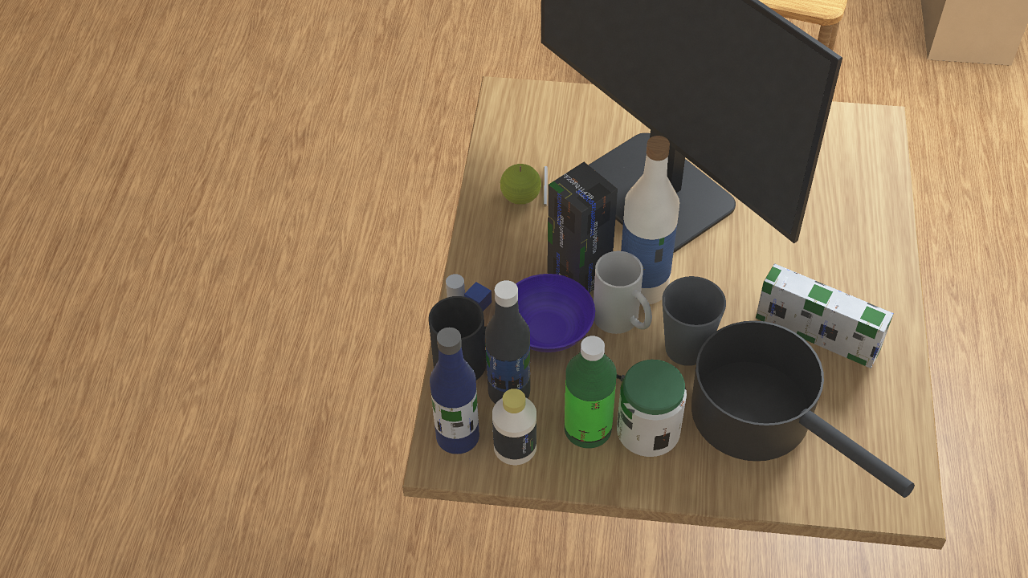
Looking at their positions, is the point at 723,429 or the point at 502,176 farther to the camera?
the point at 502,176

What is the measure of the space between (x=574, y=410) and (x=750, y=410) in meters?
0.27

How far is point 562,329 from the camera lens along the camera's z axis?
6.245 feet

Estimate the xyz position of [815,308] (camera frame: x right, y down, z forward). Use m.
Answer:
(0.424, 0.028, 1.829)

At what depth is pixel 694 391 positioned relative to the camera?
5.828 feet

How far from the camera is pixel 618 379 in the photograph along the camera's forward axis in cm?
185.3

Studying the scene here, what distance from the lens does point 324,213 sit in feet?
10.63

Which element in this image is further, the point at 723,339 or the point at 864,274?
the point at 864,274

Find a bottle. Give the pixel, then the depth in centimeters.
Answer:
[652,221], 178.7 centimeters

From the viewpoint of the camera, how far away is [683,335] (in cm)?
179.5

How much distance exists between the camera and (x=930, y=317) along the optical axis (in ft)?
9.90

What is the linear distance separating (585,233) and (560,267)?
0.375 feet

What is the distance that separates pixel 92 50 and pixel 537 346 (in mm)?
2290

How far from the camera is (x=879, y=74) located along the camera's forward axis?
3.53 meters

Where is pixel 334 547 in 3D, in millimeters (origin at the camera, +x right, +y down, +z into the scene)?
(-369, 532, 2674)

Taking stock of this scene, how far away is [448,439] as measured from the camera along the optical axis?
5.753 ft

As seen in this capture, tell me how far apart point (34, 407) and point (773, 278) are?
180.1cm

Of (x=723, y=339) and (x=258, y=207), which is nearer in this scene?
(x=723, y=339)
